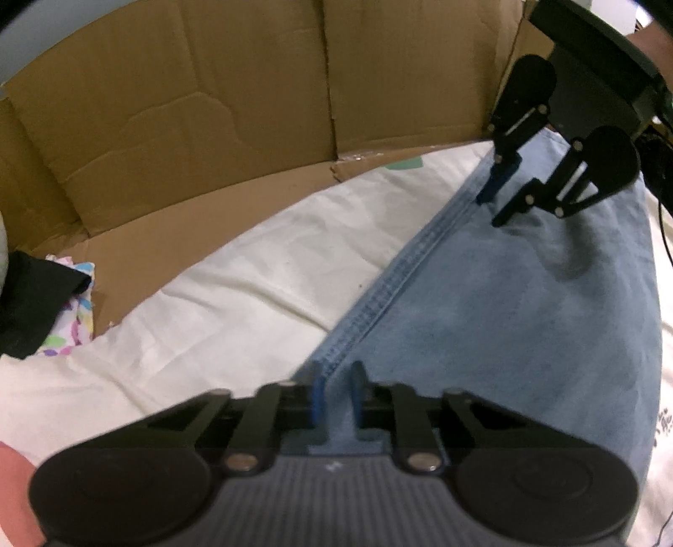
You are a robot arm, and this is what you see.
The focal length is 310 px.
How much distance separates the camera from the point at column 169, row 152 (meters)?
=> 0.228 meters
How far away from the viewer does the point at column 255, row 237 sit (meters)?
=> 0.212 meters
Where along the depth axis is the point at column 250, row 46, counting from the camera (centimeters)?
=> 17.9 centimeters
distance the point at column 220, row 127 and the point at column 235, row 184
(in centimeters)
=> 6.4 centimeters
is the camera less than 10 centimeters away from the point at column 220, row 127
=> no
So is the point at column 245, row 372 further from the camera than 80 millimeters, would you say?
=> yes
